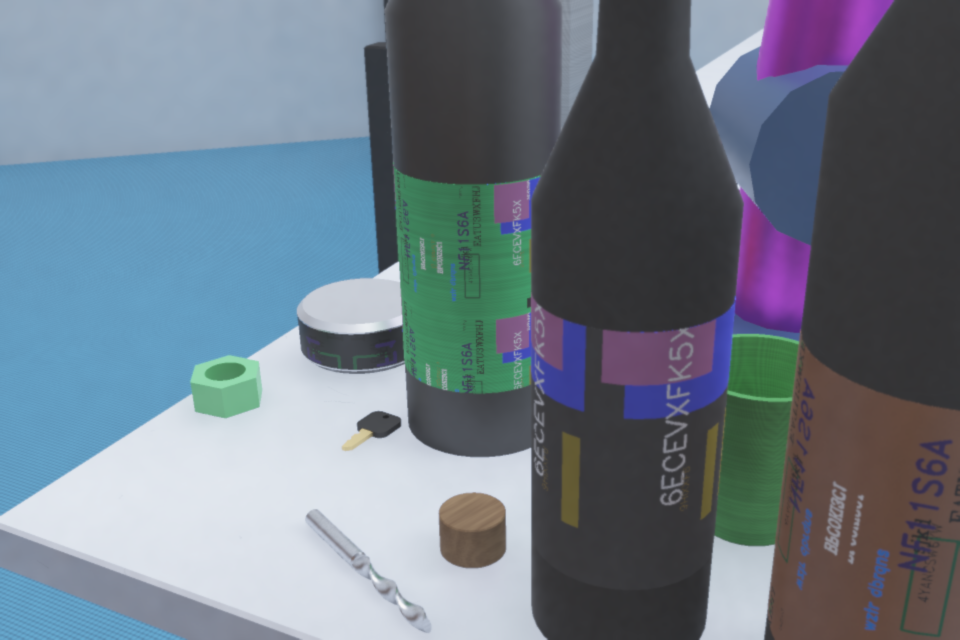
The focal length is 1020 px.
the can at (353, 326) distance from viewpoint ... 64.0 cm.
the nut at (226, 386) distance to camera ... 59.9 cm.
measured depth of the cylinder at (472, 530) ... 46.4 cm.
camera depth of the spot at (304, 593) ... 45.9 cm.
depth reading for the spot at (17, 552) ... 51.3 cm.
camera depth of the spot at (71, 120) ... 372.2 cm.
